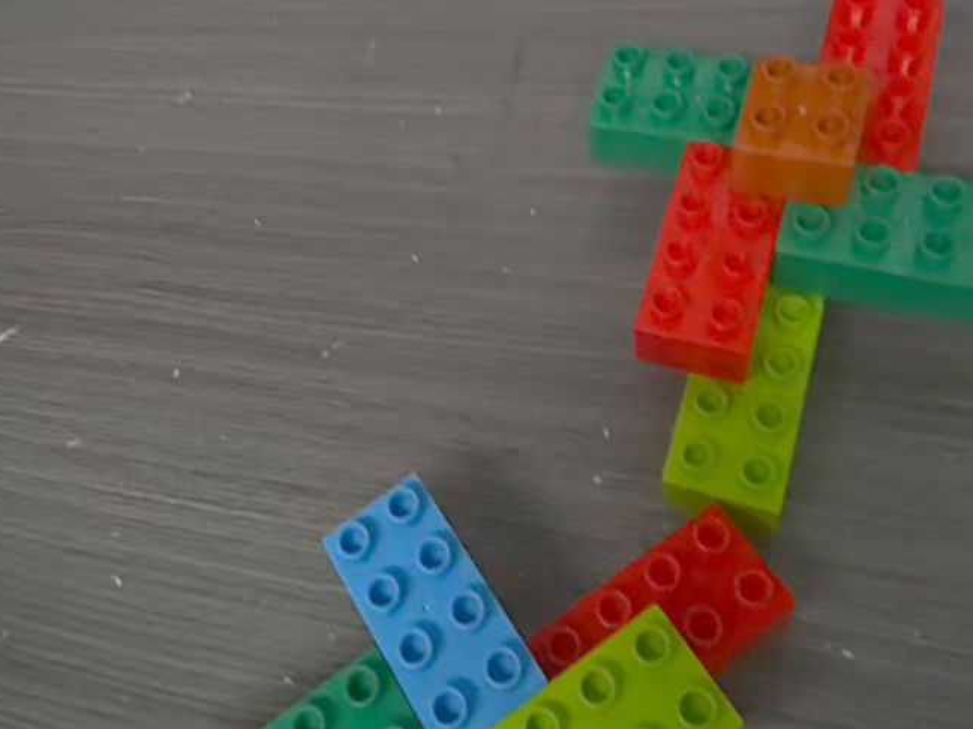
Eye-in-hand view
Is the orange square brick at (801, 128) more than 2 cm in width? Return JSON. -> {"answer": true}
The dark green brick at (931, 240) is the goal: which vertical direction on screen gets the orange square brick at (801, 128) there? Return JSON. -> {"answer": "down"}
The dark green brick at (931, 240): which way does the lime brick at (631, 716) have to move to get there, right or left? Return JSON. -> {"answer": "right"}
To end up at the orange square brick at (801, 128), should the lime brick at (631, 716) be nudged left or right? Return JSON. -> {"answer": "right"}
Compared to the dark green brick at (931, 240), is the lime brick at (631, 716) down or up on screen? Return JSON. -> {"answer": "down"}
